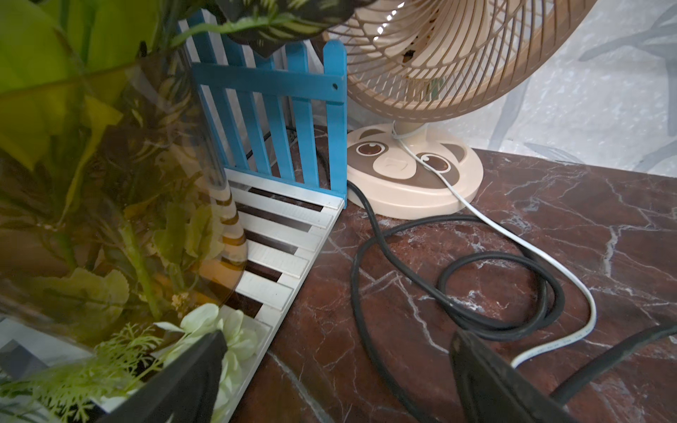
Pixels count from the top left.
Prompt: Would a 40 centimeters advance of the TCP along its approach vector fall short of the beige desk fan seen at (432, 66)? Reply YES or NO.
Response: NO.

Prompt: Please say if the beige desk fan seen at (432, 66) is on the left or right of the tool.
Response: Right!

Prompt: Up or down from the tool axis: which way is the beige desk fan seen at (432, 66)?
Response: Up.

